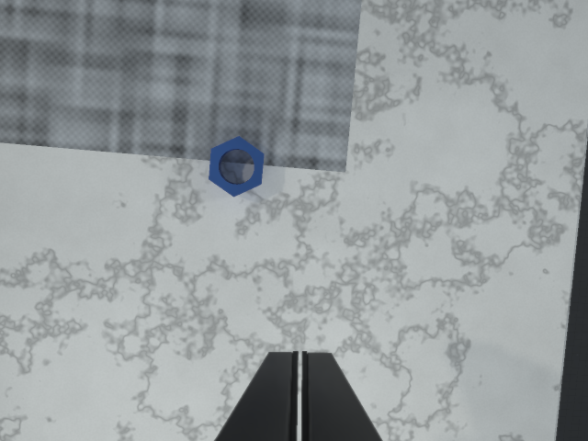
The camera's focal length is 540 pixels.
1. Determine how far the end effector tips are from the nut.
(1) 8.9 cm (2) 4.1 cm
1
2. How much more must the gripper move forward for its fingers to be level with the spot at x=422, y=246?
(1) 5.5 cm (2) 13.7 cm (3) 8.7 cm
3
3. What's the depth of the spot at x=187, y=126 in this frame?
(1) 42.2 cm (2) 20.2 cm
2
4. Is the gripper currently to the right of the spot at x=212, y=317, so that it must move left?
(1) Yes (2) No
1
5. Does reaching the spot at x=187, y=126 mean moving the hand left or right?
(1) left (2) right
1
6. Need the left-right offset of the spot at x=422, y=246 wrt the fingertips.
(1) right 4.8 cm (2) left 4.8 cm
1
